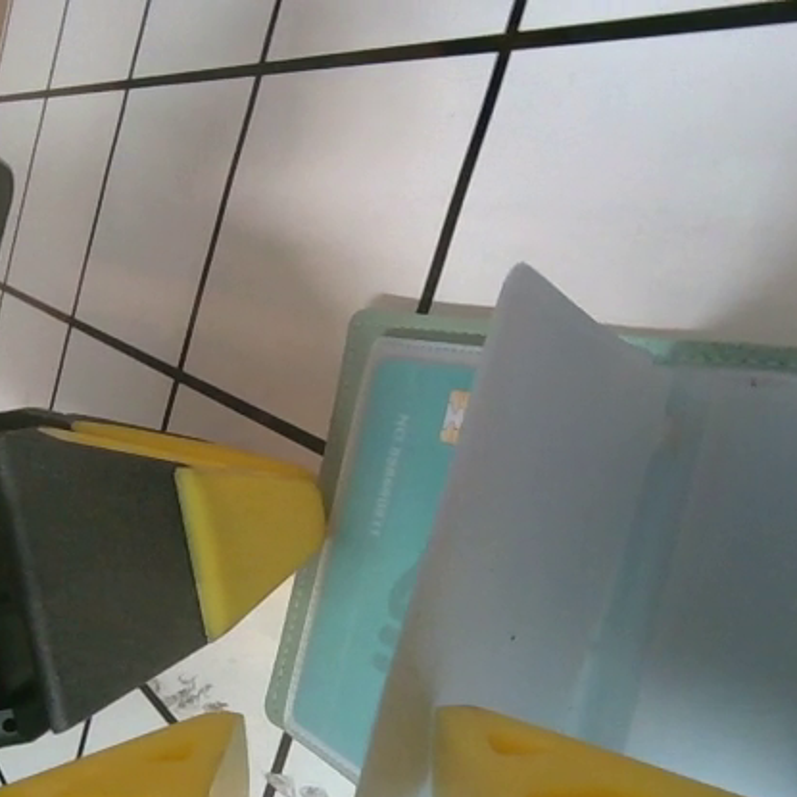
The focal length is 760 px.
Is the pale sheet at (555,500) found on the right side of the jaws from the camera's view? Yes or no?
Yes.

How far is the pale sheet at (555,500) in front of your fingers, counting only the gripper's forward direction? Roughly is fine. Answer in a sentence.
Looking down the gripper's axis, the fingertips are behind the pale sheet at (555,500) by 0.03 metres.

